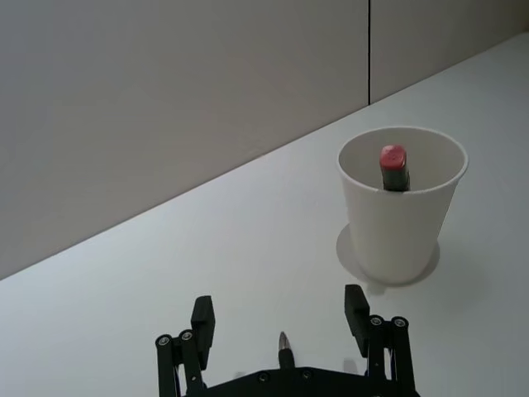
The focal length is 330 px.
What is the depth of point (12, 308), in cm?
31.9
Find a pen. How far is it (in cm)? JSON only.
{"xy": [285, 356], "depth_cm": 24.5}
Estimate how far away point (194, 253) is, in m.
0.346
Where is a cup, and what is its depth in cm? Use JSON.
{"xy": [393, 225], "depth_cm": 22.6}
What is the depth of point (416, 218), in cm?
21.7
